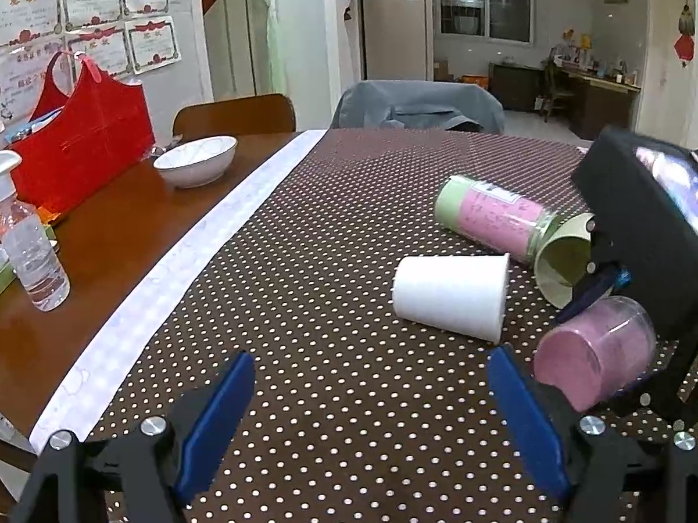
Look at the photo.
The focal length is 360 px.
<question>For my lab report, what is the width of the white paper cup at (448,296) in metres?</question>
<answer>around 0.06 m</answer>
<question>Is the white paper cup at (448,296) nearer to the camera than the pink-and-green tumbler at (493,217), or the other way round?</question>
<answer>the white paper cup</answer>
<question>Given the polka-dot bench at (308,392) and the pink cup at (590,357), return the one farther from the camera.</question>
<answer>the polka-dot bench</answer>
